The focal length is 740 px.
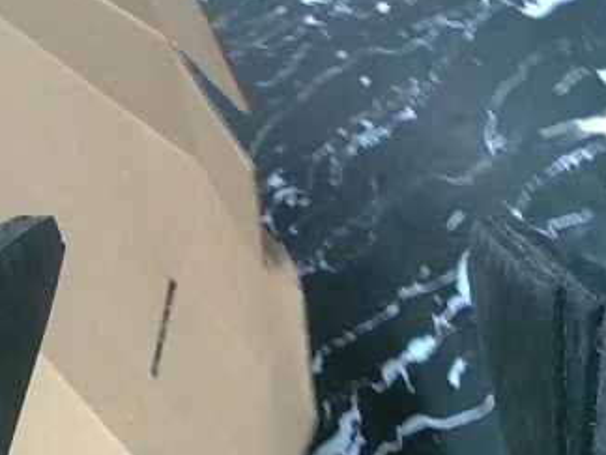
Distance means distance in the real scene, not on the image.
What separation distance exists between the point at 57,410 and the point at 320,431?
0.15 m

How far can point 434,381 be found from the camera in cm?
32.4

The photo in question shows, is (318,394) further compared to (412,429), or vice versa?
(318,394)

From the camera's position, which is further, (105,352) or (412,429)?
(105,352)

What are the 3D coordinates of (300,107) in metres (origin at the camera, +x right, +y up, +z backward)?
(-0.002, 0.069, -0.418)

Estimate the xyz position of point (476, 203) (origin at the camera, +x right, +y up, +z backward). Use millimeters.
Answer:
(80, 12, -343)

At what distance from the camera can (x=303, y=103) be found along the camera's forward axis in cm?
41.7

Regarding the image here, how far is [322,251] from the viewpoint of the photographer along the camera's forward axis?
37.6 cm

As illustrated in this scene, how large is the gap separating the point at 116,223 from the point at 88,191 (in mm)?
21

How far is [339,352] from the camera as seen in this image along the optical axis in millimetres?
352

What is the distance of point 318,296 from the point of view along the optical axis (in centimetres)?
36.8

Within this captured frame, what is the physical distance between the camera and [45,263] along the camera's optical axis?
0.14 meters

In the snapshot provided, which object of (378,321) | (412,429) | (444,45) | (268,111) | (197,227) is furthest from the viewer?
(268,111)

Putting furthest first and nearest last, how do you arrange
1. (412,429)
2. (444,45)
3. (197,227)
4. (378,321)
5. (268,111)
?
1. (268,111)
2. (444,45)
3. (378,321)
4. (412,429)
5. (197,227)

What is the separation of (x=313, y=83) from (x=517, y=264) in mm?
310

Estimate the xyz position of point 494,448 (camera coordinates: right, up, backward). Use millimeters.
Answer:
(76, -87, -303)

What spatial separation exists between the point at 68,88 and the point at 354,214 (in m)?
0.15

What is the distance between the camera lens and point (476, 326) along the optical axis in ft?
1.06

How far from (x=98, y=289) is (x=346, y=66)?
18.1 cm

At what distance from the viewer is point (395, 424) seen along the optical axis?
32.6cm

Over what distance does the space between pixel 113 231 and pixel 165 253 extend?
0.04m

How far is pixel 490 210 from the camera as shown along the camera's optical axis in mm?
338

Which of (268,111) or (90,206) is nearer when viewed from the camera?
(90,206)
